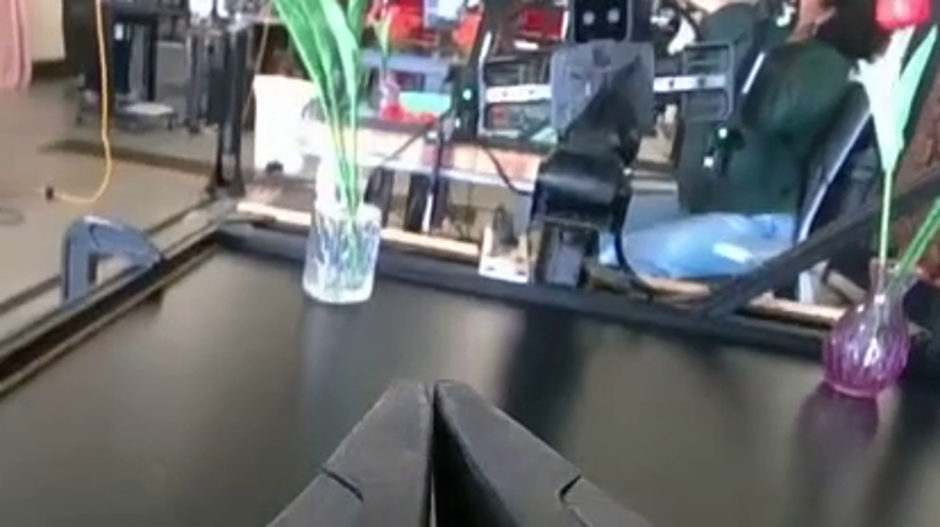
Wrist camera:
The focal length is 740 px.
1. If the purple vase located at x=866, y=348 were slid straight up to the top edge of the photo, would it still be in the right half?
yes
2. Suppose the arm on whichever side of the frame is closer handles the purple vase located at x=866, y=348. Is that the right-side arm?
yes
